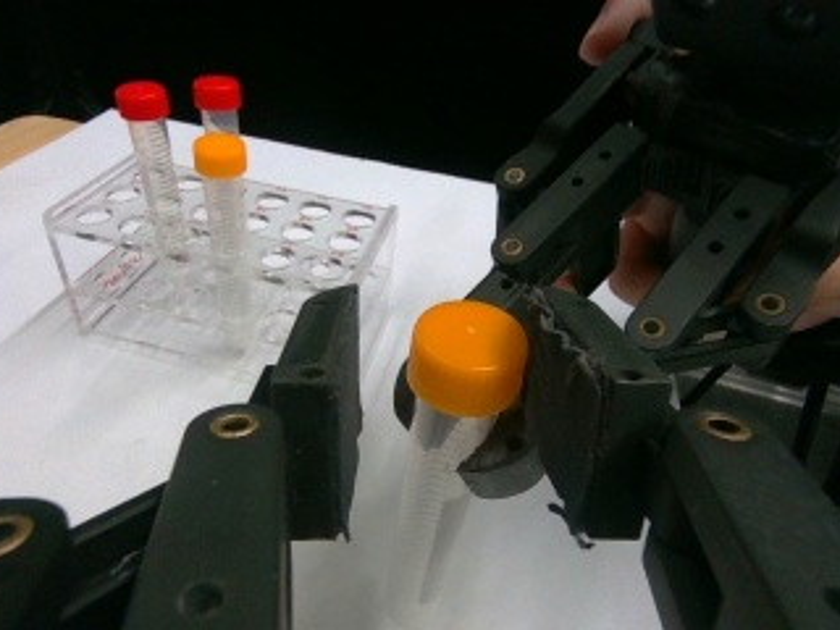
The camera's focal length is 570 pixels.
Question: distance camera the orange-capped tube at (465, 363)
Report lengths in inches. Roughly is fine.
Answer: 4 in

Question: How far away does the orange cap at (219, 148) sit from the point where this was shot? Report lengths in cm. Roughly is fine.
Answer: 23 cm

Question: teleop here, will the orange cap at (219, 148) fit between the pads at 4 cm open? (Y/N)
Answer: Y

